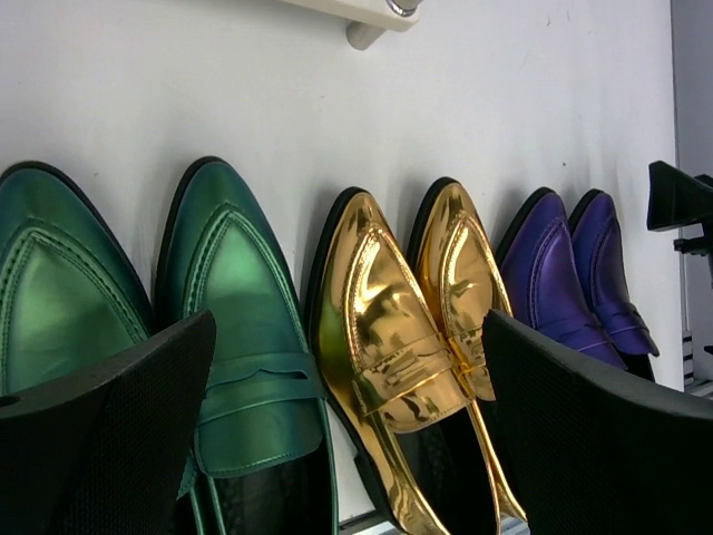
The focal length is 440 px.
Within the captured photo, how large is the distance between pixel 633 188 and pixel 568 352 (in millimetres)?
606

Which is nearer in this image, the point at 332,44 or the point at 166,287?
the point at 166,287

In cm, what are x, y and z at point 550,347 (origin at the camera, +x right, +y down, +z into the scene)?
(4.9, 2.0, 11.0)

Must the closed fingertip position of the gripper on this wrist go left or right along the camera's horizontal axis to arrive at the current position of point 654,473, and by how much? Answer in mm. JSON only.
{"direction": "right", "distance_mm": 49}

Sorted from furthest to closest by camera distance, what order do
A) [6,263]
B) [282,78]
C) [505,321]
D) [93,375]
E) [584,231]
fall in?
1. [584,231]
2. [282,78]
3. [6,263]
4. [505,321]
5. [93,375]

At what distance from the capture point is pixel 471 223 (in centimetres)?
36.4

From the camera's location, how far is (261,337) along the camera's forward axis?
0.878 feet

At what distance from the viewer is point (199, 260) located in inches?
10.30

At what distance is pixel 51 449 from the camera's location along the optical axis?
70 millimetres

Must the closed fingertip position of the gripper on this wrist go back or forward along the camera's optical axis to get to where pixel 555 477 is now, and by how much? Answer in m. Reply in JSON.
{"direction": "back", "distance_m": 0.051}

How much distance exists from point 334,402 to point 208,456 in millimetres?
129

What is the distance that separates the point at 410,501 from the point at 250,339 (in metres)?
0.169

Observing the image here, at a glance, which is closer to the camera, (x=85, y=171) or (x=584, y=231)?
(x=85, y=171)

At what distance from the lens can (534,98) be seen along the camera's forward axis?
495mm

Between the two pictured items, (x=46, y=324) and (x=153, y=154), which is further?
(x=153, y=154)

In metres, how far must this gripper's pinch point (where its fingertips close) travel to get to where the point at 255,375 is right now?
0.128

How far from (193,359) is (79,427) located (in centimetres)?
5.4

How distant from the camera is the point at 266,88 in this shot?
33.6 cm

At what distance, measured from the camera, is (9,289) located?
0.215 m

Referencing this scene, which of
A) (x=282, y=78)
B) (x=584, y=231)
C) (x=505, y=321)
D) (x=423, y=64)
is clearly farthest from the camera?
(x=584, y=231)

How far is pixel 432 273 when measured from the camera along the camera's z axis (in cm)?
36.2

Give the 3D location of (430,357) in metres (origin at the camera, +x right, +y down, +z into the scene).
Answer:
(0.054, 0.064, 0.321)

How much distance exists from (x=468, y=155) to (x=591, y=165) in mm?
213

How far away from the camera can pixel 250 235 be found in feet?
0.907

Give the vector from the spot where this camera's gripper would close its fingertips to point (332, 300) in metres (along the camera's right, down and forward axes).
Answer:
(-0.015, 0.004, 0.176)

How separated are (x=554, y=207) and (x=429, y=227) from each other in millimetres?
153

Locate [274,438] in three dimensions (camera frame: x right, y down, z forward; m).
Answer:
(-0.046, 0.094, 0.242)
